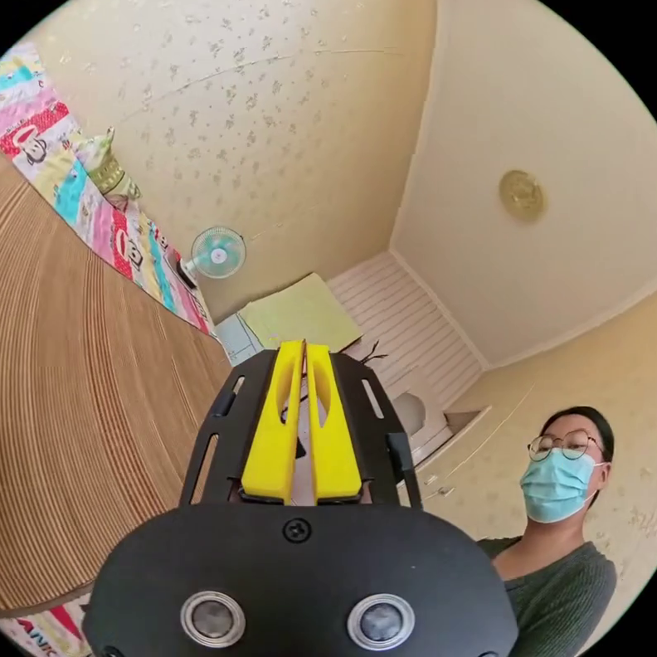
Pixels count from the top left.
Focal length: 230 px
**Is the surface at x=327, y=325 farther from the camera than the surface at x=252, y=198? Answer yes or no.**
Yes.

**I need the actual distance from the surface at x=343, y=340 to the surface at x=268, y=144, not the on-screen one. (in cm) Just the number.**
209

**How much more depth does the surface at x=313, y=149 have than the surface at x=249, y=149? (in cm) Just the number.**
25

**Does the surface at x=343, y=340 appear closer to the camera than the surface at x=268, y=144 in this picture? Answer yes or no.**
No.

